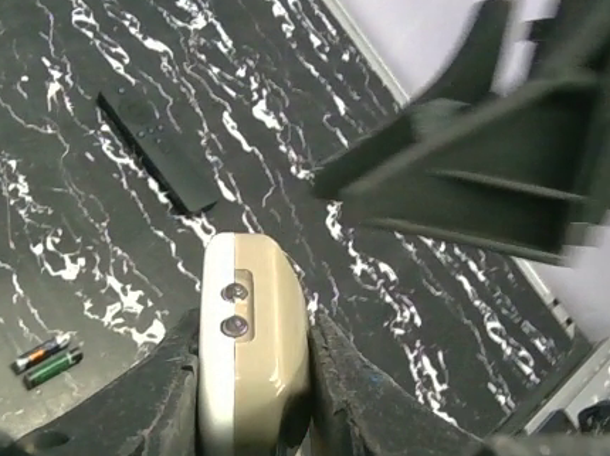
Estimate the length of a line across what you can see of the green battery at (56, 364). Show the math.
Physical span ≈ 4.4 cm
Endpoints: (24, 383), (81, 351)
Apparent span = √((81 - 24)² + (383 - 351)²) = 65 px
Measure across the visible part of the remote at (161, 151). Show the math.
Physical span ≈ 14.2 cm
Endpoints: (114, 91), (206, 208)
Apparent span = √((206 - 114)² + (208 - 91)²) = 149 px
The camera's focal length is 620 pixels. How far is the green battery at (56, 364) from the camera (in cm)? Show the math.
Depth = focal length × physical span / apparent span = 620 × 4.4 / 65 = 42.0 cm
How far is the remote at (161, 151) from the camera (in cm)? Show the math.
Depth = focal length × physical span / apparent span = 620 × 14.2 / 149 = 59.1 cm
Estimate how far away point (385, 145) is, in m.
0.267
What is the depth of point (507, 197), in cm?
22.0
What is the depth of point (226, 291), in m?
0.120
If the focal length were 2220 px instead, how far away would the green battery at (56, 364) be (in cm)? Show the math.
Depth = focal length × physical span / apparent span = 2220 × 4.4 / 65 = 150.3 cm
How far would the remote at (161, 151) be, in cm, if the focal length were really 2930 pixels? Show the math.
Depth = focal length × physical span / apparent span = 2930 × 14.2 / 149 = 279.2 cm
